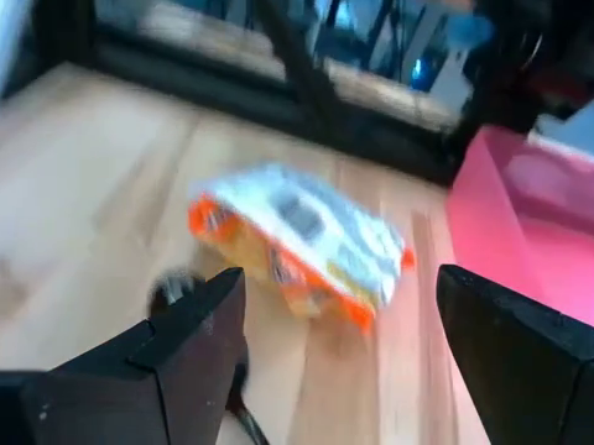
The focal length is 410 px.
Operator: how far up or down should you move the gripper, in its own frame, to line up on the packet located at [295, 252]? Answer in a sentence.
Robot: Go 0.021 m down.
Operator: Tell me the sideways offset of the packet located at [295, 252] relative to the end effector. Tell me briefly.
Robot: 0.019 m to the left, approximately.
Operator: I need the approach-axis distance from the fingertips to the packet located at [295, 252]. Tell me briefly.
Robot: About 0.068 m along the axis.
